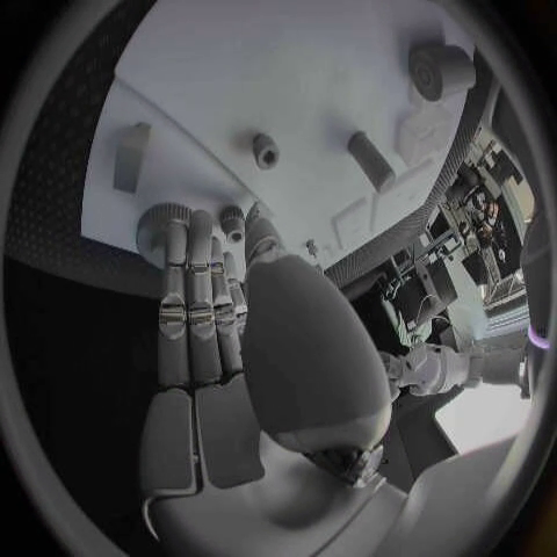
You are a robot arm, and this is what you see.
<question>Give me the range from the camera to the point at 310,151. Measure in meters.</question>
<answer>Approximately 0.090 m</answer>
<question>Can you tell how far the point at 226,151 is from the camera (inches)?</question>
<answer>Approximately 2.9 in</answer>
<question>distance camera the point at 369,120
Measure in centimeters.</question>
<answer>Approximately 7.7 cm</answer>
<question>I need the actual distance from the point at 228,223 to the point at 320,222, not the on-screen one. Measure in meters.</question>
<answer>Approximately 0.120 m</answer>
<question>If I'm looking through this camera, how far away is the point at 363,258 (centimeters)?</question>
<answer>Approximately 42.0 cm</answer>
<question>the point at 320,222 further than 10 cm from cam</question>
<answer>Yep</answer>
